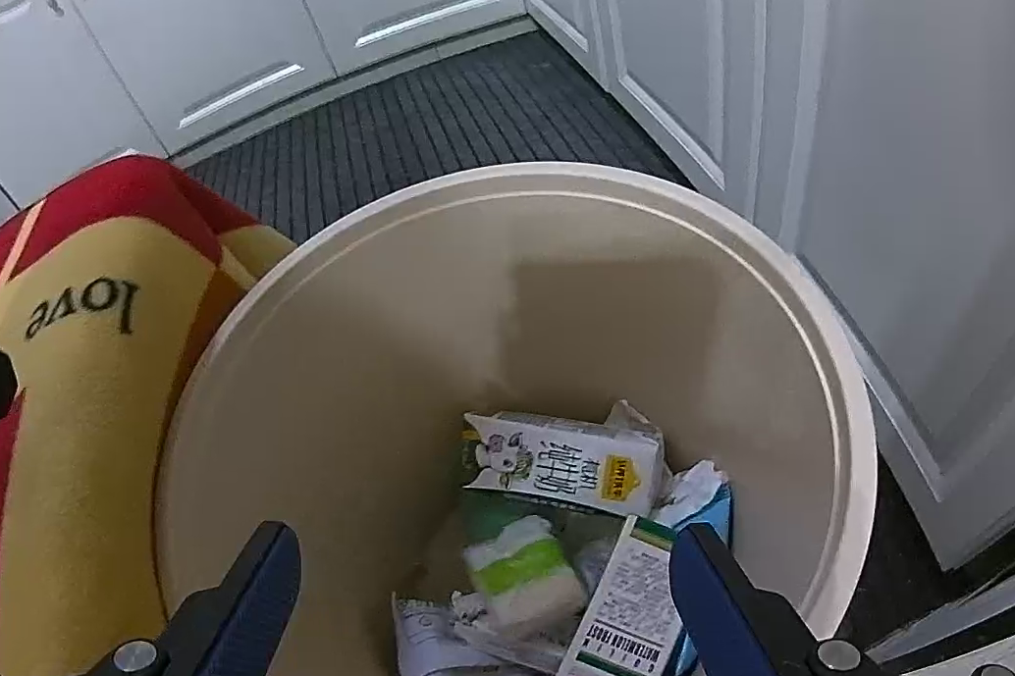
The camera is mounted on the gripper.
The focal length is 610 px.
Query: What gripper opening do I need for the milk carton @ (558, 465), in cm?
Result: 4.8
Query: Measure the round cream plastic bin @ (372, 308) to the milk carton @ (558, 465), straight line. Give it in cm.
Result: 14.1
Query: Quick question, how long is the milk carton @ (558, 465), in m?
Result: 0.118
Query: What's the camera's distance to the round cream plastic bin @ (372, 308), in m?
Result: 0.301
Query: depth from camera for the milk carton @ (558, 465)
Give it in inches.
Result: 13.8
